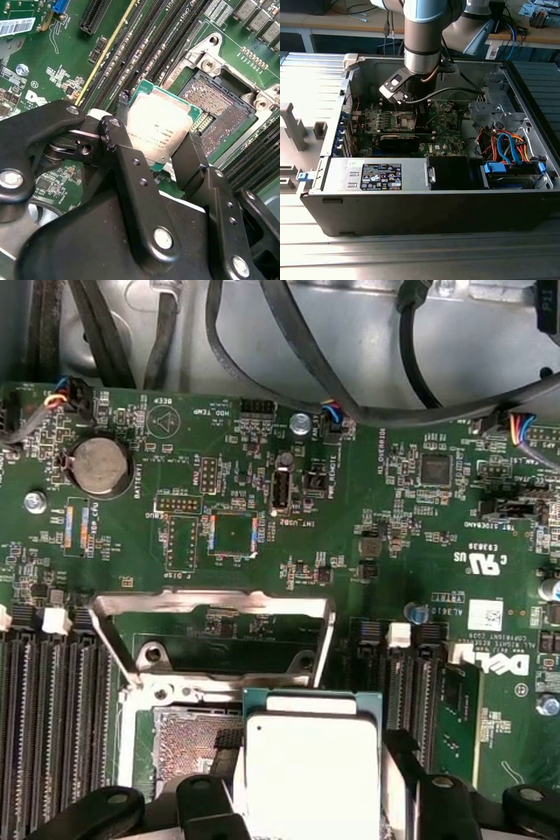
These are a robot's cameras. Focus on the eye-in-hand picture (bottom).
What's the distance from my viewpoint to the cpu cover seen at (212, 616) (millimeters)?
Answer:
169
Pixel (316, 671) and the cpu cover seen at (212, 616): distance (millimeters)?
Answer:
43
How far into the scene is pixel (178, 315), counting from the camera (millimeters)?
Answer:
186
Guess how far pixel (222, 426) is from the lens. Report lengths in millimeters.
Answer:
171
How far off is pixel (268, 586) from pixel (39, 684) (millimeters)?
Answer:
88
